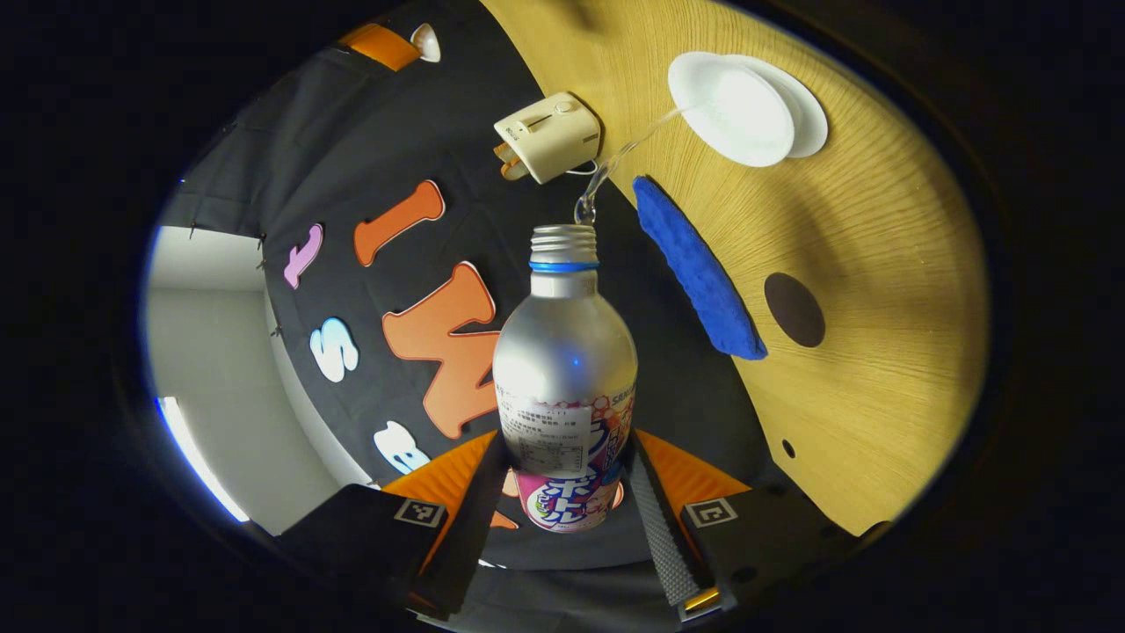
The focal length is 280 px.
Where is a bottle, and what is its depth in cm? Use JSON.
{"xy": [564, 361], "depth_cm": 9.6}
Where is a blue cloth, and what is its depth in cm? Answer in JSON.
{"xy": [700, 275], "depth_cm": 39.0}
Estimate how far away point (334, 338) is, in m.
0.679
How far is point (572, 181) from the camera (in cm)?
55.1
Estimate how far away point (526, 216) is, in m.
0.585
